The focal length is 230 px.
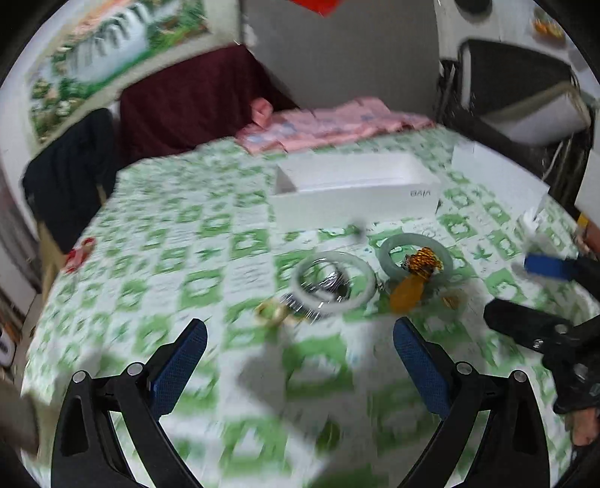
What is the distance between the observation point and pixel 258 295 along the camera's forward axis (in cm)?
19.0

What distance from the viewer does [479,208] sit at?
21.5 centimetres

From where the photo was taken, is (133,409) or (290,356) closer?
(133,409)

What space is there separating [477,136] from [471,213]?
0.553 metres

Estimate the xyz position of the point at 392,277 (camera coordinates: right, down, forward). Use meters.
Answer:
(0.075, 0.018, 0.179)

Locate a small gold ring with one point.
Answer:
(272, 313)

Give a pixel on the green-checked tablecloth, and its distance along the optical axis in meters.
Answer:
[195, 240], 0.262 meters

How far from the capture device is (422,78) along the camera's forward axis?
0.631m

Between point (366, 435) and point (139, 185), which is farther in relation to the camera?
point (139, 185)

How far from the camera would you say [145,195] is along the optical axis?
0.421 metres

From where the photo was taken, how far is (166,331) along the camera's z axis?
0.576 ft

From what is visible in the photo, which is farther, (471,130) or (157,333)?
(471,130)

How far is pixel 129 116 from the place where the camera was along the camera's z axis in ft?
1.433

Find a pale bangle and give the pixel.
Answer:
(333, 286)

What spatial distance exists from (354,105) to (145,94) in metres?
0.648

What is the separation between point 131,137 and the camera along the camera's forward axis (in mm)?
482

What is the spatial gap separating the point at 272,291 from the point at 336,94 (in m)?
0.806

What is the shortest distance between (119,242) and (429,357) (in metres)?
0.437

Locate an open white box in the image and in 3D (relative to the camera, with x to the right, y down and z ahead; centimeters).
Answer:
(356, 188), at (5.0, -6.1, 19.9)

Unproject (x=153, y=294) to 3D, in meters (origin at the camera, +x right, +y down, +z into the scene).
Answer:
(-0.158, 0.042, 0.210)

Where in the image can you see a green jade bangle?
[410,239]

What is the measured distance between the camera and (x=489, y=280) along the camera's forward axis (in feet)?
0.502
